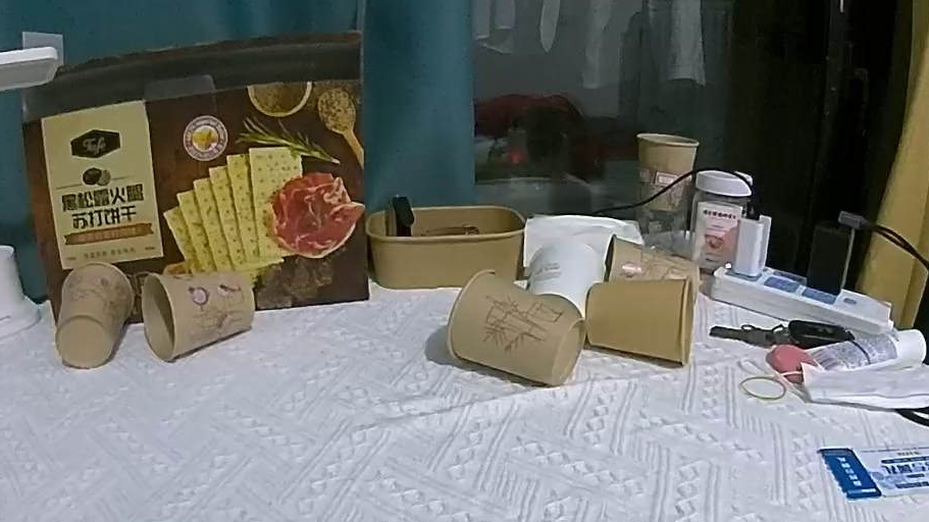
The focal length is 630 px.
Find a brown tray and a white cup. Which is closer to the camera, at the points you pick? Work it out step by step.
Brown tray: at (447, 245), depth ≈ 62.6 cm
White cup: at (564, 268), depth ≈ 52.1 cm
Compare the depths: 52.1 < 62.6
Closer to the camera: white cup
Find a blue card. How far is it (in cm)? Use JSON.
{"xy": [895, 469], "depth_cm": 34.8}
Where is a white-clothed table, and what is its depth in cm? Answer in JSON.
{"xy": [426, 489], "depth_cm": 35.9}
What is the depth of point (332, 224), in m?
0.578
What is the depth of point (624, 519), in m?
0.333
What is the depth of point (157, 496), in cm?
34.4
